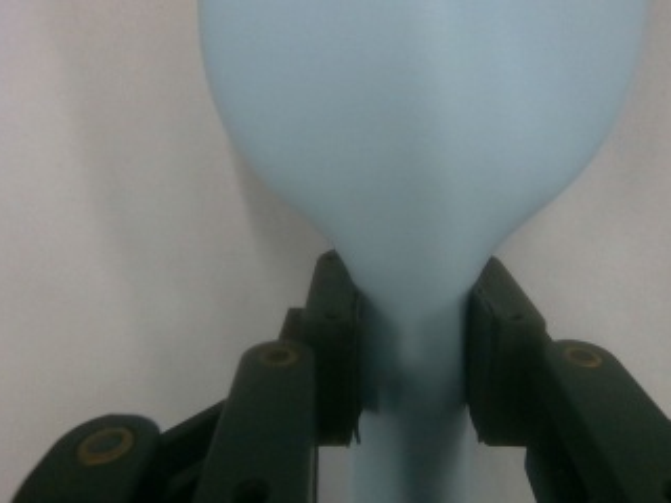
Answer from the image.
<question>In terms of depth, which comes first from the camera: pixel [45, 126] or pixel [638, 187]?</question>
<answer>Should be pixel [638, 187].</answer>
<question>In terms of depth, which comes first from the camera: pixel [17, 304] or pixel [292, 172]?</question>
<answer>Should be pixel [292, 172].</answer>
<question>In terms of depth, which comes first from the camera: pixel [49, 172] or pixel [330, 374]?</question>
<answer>Should be pixel [330, 374].</answer>
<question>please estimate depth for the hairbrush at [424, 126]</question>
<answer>Its depth is about 68 mm.</answer>
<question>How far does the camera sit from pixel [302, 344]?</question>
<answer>Maybe 72 mm.</answer>
